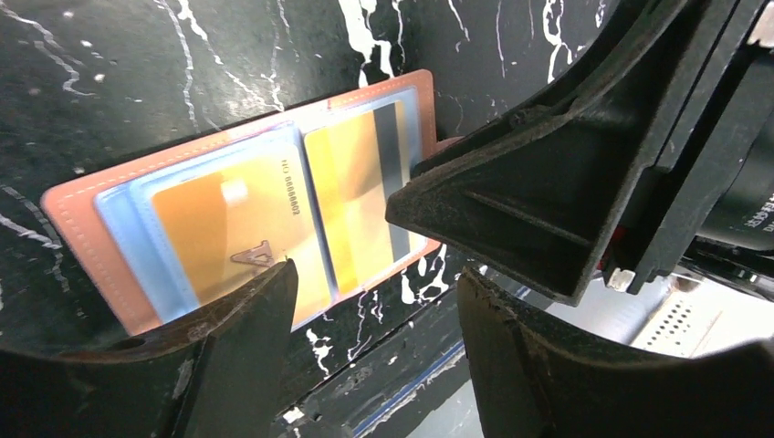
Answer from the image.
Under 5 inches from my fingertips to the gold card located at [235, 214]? Yep
